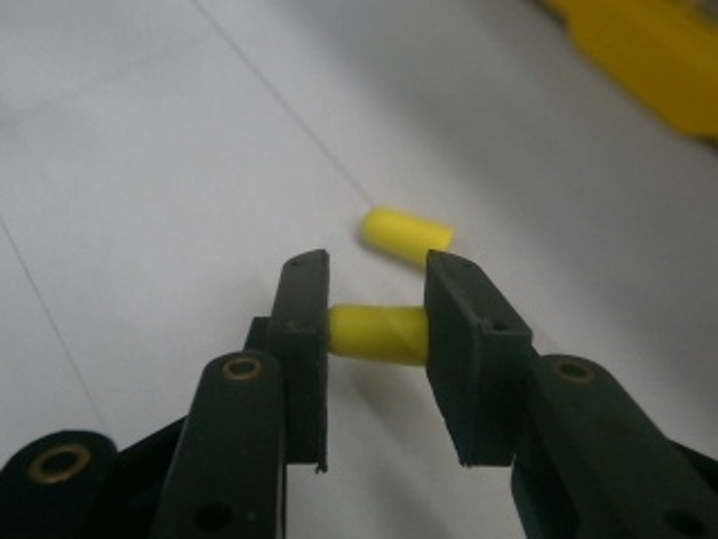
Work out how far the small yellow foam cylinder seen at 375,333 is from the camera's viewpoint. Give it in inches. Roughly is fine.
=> About 4 inches.
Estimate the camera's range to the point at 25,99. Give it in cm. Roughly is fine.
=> 15 centimetres or so.
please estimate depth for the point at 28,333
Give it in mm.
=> The point at 28,333 sits about 122 millimetres away.
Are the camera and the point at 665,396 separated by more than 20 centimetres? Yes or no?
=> No.
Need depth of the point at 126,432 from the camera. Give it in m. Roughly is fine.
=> 0.11 metres, roughly.
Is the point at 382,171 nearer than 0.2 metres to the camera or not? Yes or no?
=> Yes.
